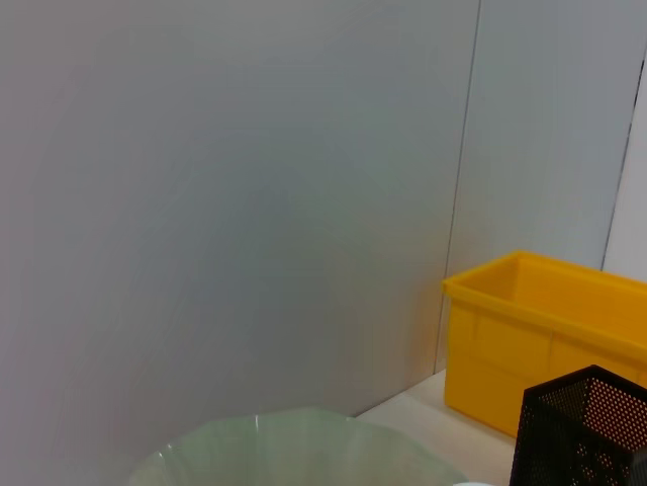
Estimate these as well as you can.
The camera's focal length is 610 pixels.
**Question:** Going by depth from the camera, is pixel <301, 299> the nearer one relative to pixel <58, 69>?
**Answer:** No

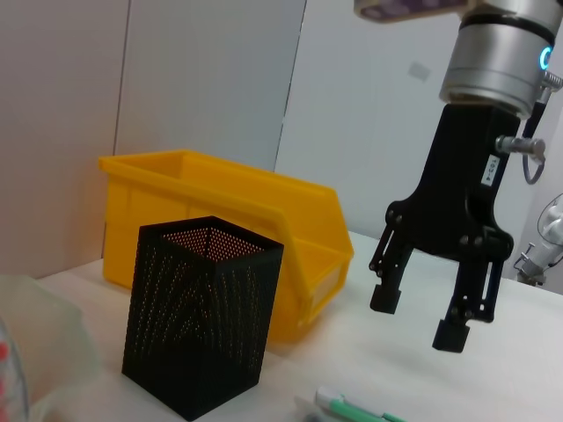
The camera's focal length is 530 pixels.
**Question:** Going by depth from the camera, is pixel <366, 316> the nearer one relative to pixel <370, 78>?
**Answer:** Yes

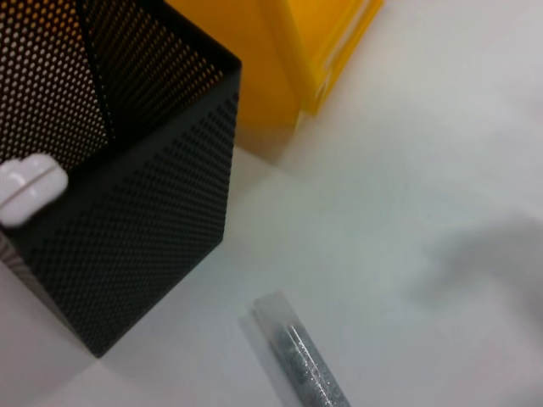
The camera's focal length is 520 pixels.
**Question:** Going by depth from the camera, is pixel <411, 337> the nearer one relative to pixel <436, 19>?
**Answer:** Yes

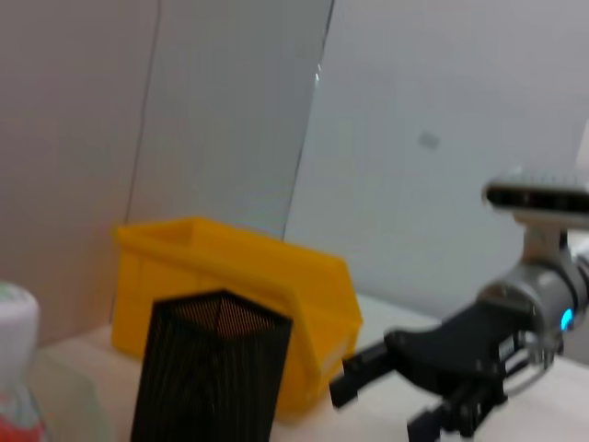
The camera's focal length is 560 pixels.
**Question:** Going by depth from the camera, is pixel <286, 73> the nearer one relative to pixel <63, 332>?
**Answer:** No

